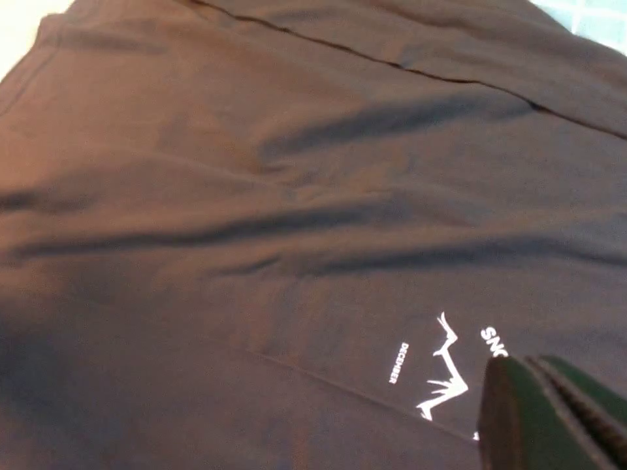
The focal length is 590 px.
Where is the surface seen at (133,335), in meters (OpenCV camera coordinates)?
(-0.126, 0.071, 0.415)

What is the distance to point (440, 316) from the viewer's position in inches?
16.08

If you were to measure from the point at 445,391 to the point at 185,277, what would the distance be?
7.85 inches

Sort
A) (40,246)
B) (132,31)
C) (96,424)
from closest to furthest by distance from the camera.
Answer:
(96,424) → (40,246) → (132,31)

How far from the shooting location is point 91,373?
0.403 metres

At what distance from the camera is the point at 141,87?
0.540m

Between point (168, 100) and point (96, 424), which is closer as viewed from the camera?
point (96, 424)

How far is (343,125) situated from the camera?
49.2 centimetres

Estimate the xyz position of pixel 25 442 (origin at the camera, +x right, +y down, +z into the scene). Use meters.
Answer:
(-0.186, 0.135, 0.382)

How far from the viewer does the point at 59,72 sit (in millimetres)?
558

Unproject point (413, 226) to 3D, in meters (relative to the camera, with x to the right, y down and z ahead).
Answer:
(0.075, -0.007, 0.443)

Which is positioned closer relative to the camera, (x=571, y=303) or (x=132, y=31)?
(x=571, y=303)

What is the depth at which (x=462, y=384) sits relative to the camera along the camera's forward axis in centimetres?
38.4

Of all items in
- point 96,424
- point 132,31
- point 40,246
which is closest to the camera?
point 96,424

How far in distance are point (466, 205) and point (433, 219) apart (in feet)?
0.092

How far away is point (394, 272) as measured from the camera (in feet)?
1.399

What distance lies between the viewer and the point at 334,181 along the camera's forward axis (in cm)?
46.9

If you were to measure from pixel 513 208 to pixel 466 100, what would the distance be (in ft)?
0.353

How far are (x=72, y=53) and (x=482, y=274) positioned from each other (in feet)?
1.411

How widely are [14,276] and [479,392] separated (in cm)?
34.6

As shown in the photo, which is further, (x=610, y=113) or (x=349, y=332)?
(x=610, y=113)

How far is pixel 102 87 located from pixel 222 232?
0.201 meters

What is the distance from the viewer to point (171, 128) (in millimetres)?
509
